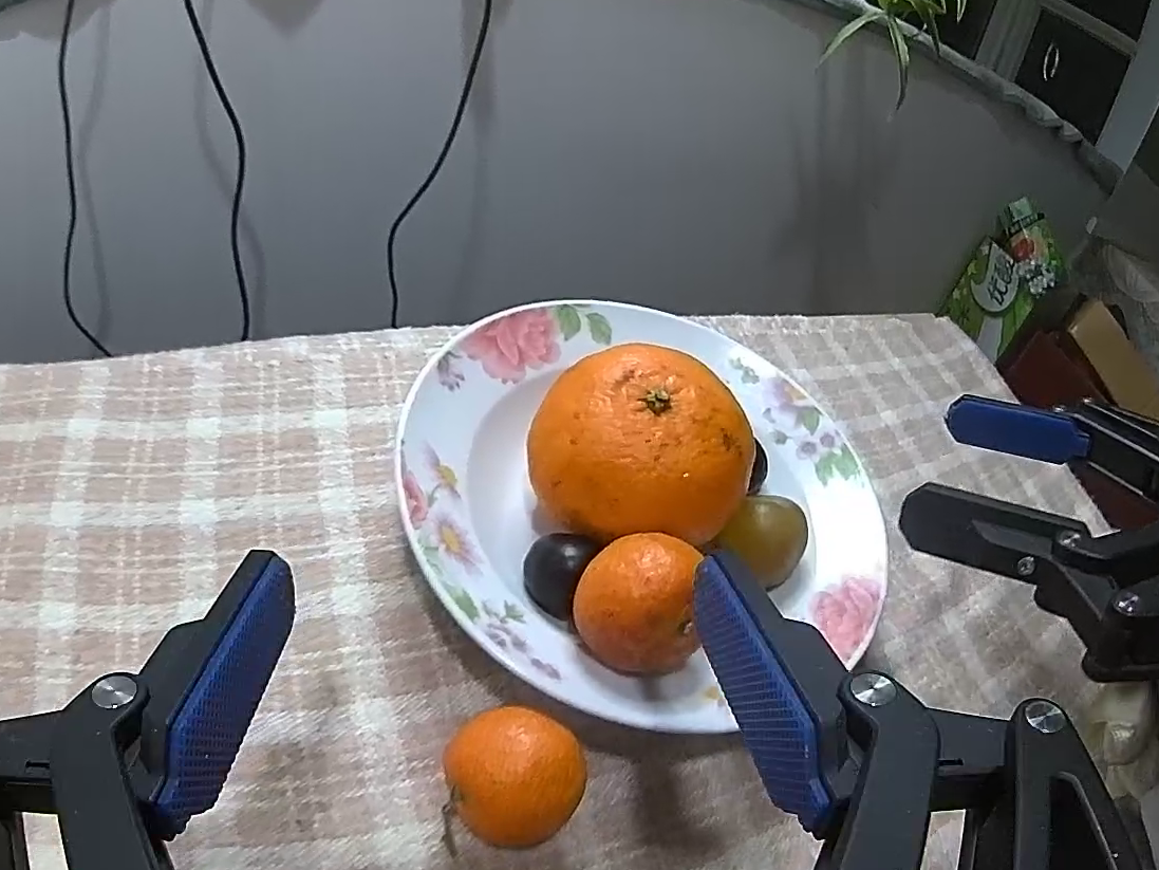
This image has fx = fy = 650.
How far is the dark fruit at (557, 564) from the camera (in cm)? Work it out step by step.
Physical span: about 2.4 cm
Opposite edges: (539, 607), (571, 534)
Apparent span = sqrt((571 - 539)^2 + (607 - 534)^2) = 80 px
Depth = focal length * physical span / apparent span = 650 * 2.4 / 80 = 19.5 cm
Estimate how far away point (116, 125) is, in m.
0.326
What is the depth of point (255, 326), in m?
0.466
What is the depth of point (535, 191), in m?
0.459
